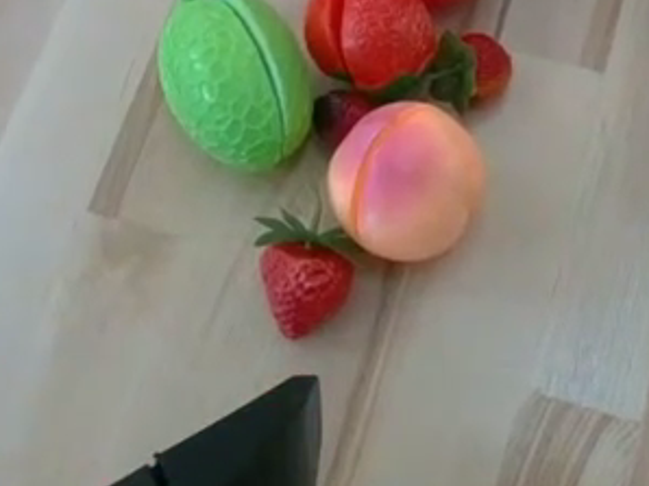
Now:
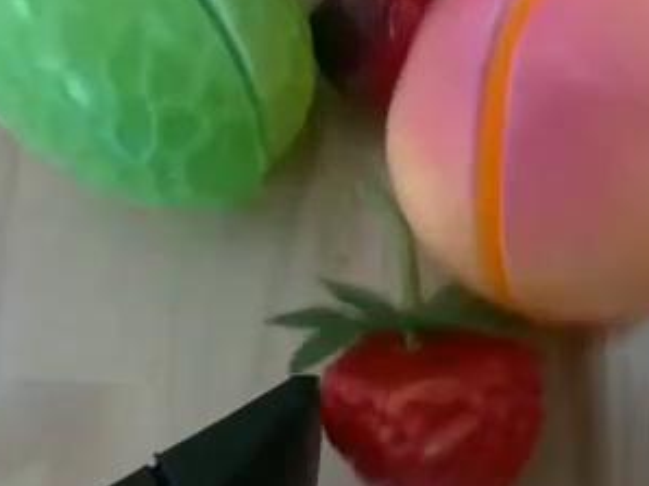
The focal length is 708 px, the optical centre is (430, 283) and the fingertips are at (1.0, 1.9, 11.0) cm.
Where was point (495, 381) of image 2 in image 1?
[336, 266]
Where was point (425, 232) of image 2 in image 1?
[334, 205]
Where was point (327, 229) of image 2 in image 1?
[294, 192]
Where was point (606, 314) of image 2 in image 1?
[397, 259]
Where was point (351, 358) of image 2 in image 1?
[283, 244]
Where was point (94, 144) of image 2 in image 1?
[214, 131]
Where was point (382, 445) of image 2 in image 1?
[287, 278]
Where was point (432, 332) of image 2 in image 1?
[316, 245]
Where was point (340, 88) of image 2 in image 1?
[320, 136]
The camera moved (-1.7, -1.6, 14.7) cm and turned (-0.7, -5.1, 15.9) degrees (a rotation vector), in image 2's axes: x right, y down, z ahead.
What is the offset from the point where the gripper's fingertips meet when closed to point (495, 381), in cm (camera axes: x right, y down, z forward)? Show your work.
Same point in image 1: (336, 266)
Lens distortion: small
Without the rotation = (336, 266) rotated by (0.7, 5.1, -15.9) degrees = (397, 275)
Shift in y = 275 - 381 = -106 px
Pixels from centre = 275 - 283 = -8 px
Depth = (focal length × move down - pixels from centre × move ahead) / shift = (708 × (-1.6) - (-8) × 14.7) / (-106) = (-1132.8 - (-117.6)) / (-106) = -1015.2 / (-106) = 9.6 cm
Right of the camera = (x - centre x) × depth / focal length = (495 - 430) × 9.6 / 708 = 0.9 cm
Down from the camera = (y - centre y) × depth / focal length = (381 - 283) × 9.6 / 708 = 1.3 cm
Offset = (right, down, depth) - fingertips = (0.9, 1.3, 9.6) - (1.0, 1.9, 11.0) = (-0.1, -0.6, -1.4) cm
Between the fingers? maybe
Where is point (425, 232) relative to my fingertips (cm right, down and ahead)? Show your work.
Same point in image 1: (334, 205)
Lens distortion: small
Without the rotation = (334, 205) rotated by (0.7, 5.1, -15.9) degrees = (378, 218)
Shift in x = 378 - 425 = -47 px
Pixels from centre = 378 - 430 = -52 px
Depth = (focal length × move right - pixels from centre × move ahead) / shift = (708 × (-1.7) - (-52) × 14.7) / (-47) = (-1203.6 - (-764.4)) / (-47) = -439.2 / (-47) = 9.3 cm
Right of the camera = (x - centre x) × depth / focal length = (425 - 430) × 9.3 / 708 = -0.1 cm
Down from the camera = (y - centre y) × depth / focal length = (232 - 283) × 9.3 / 708 = -0.7 cm
Offset = (right, down, depth) - fingertips = (-0.1, -0.7, 9.3) - (1.0, 1.9, 11.0) = (-1.1, -2.6, -1.7) cm
Between the fingers? no
